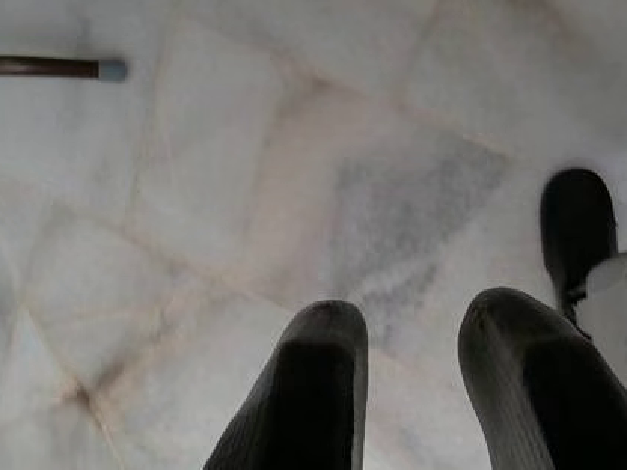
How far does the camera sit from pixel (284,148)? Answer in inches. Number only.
26.7
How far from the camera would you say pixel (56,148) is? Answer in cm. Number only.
76.8
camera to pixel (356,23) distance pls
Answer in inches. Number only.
25.6
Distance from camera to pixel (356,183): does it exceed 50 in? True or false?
False.
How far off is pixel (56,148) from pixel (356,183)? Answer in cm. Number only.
36.9
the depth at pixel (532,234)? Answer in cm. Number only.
61.4
